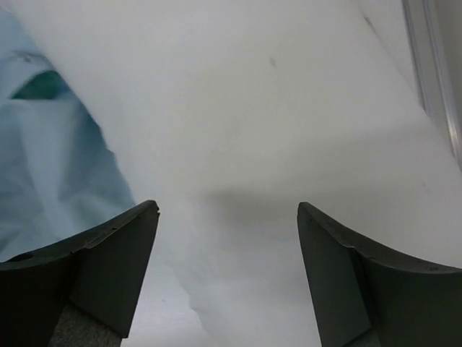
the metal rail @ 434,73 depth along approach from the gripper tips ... 30.3 centimetres
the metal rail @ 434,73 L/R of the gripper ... right
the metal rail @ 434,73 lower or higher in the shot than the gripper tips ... higher
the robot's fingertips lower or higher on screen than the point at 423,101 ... lower
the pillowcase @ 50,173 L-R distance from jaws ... left by 24.9 centimetres
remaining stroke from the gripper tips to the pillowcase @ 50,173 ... 15.9 centimetres
